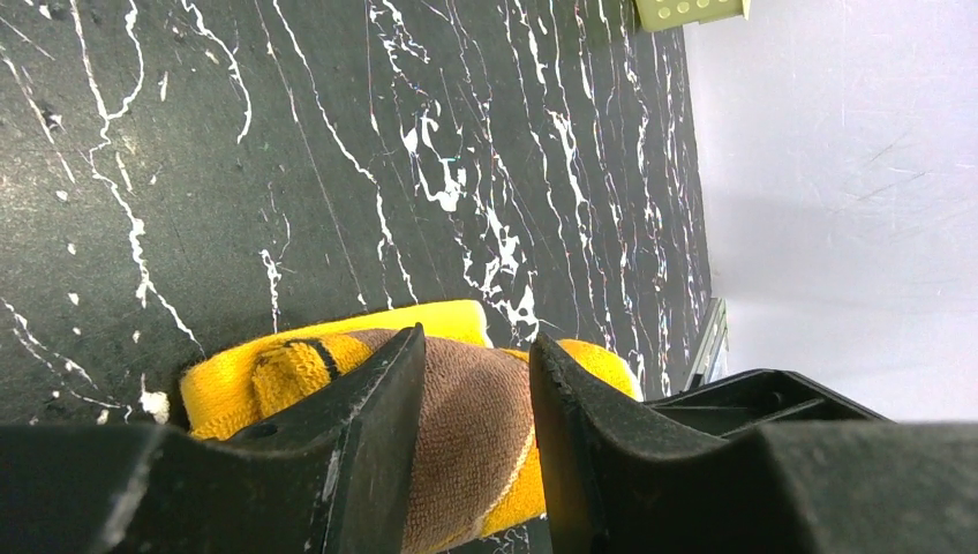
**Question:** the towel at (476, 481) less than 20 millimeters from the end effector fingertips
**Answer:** Nope.

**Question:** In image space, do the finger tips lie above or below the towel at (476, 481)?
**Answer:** Above.

